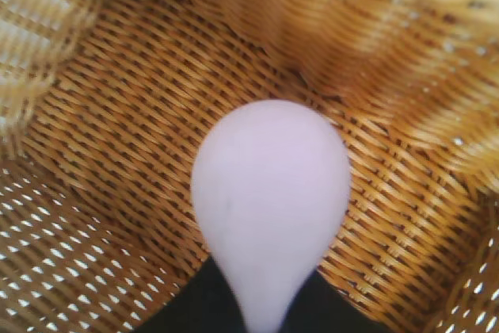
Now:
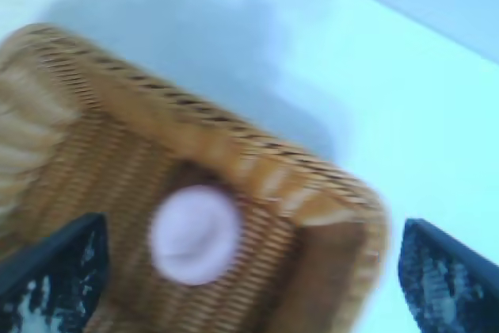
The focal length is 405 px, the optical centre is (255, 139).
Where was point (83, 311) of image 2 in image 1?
on the gripper
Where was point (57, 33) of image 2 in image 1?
out of view
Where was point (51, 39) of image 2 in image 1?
out of view
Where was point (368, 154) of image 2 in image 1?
out of view
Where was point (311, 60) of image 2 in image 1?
out of view
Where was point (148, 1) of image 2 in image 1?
out of view
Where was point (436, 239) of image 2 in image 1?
on the gripper
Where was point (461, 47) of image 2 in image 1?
out of view
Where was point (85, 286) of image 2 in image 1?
on the gripper
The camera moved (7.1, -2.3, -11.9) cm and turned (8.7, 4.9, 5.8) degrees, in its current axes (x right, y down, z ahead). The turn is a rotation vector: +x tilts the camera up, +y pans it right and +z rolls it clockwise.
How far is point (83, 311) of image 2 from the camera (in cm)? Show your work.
In image 1: it moves with the camera, so can't triangulate
Depth by eye ≈ 10.6 cm
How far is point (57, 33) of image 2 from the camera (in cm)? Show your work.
In image 1: out of view, so can't triangulate
Depth by eye ≈ 26.1 cm
